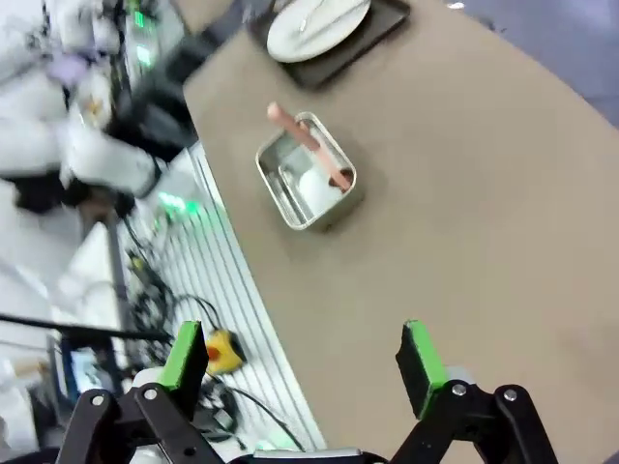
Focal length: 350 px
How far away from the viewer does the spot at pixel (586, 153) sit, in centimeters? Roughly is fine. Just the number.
36

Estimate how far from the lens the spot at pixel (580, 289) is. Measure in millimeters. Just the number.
336

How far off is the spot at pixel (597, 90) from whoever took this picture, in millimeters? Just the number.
1016

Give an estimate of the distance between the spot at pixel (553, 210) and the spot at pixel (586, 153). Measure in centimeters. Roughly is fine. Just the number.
10

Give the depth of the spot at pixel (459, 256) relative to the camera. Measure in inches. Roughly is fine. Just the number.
17

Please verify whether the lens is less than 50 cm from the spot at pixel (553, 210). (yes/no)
yes

